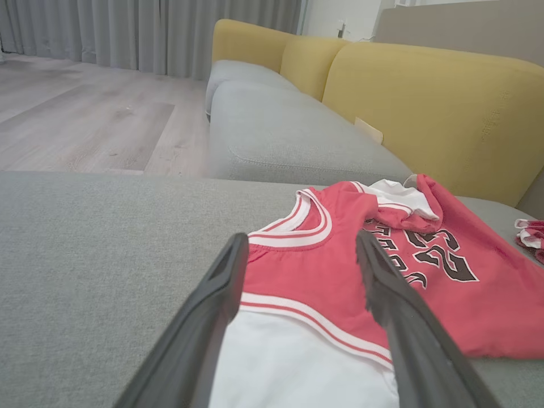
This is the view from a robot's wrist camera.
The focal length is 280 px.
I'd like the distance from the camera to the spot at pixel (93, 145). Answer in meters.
1.367 m
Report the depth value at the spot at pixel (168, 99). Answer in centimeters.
240.9 cm
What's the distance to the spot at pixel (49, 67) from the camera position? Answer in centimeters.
270.4 cm
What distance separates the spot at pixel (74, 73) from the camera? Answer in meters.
2.647 m
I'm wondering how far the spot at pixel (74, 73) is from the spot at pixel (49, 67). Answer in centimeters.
29.3 cm
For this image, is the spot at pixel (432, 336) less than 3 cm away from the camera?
nope
